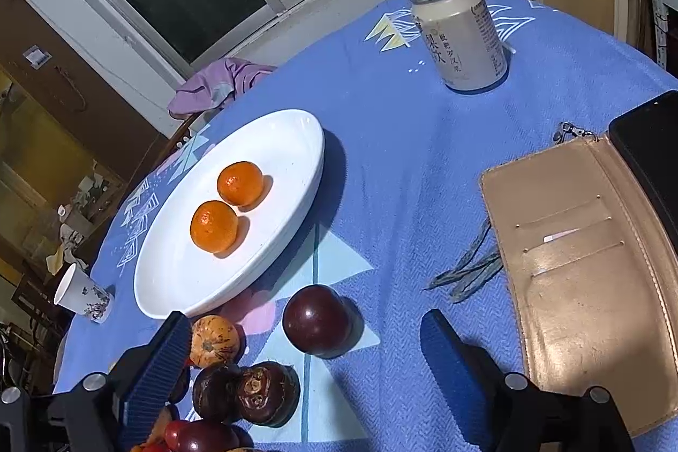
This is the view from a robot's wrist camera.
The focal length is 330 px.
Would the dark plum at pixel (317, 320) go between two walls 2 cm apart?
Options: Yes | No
No
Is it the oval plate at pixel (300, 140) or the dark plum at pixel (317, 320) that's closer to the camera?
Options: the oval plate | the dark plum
the dark plum
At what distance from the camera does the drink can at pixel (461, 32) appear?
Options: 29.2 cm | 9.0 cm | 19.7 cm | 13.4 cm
19.7 cm
